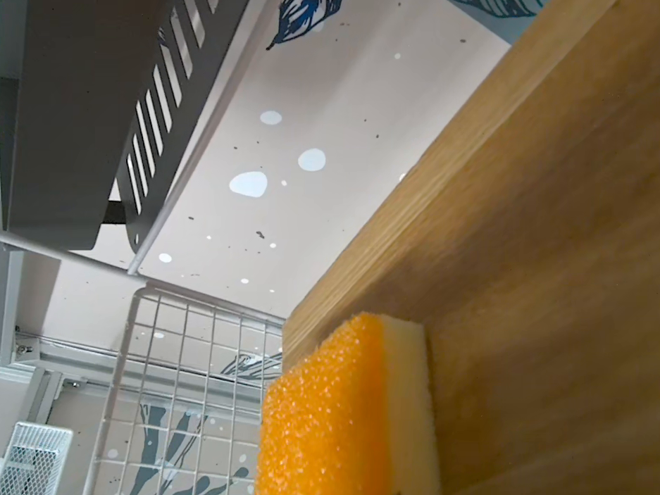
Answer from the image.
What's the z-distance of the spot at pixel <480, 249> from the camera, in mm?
approx. 122 mm
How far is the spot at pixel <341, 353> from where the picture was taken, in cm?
approx. 12.7 cm
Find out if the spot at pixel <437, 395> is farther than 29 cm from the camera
no
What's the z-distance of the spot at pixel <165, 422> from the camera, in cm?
approx. 63.5 cm
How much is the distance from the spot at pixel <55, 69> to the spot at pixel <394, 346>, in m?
approx. 0.130 m
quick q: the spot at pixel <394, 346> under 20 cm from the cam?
yes
